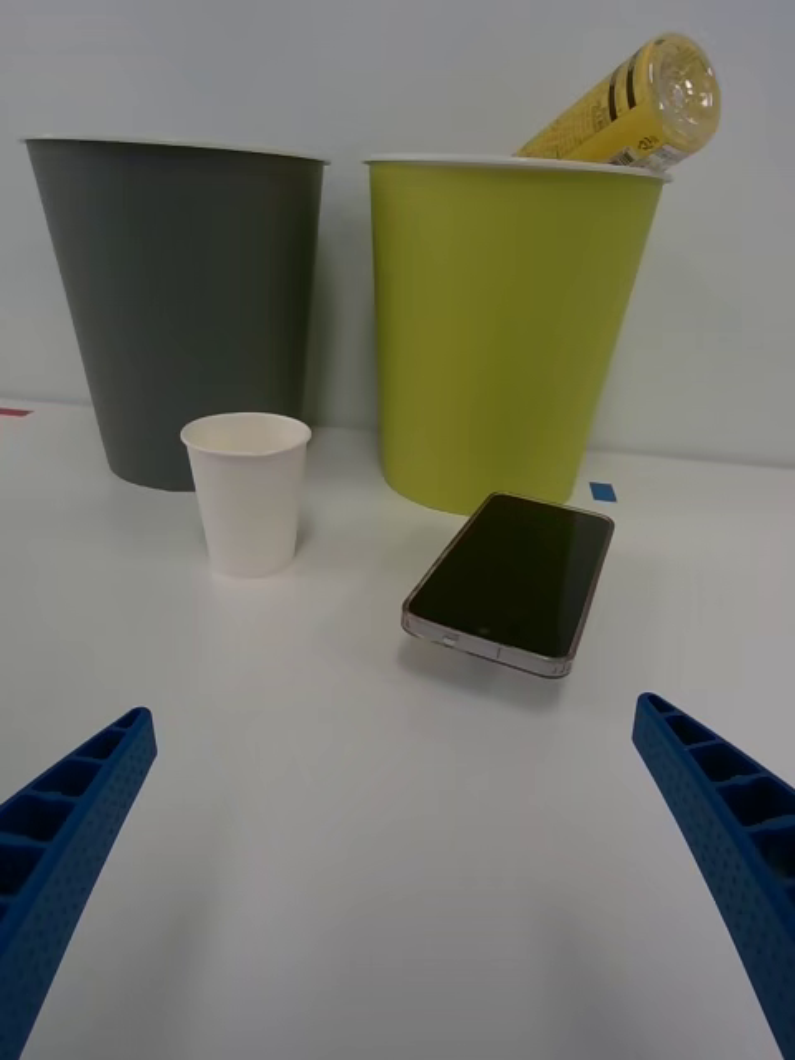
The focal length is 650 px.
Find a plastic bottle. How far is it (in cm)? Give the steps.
Location: (636, 101)
Endpoints: (596, 86), (666, 172)
Span in pixels = √((666 - 596)² + (172 - 86)²) = 111 px
Real span ≈ 6.4 cm
Depth = focal length · real span / span in pixels = 650 · 6.4 / 111 = 37.5 cm
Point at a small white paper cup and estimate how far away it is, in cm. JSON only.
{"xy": [247, 491], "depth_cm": 35.2}
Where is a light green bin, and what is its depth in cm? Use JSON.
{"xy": [504, 325], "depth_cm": 40.7}
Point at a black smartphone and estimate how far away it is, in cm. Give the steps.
Location: (515, 578)
Endpoints: (441, 553), (592, 603)
Span in pixels = √((592 - 441)² + (603 - 553)²) = 159 px
Real span ≈ 8.1 cm
Depth = focal length · real span / span in pixels = 650 · 8.1 / 159 = 33.1 cm
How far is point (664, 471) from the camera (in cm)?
58.9
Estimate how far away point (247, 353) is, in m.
0.45
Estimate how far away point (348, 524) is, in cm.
45.9
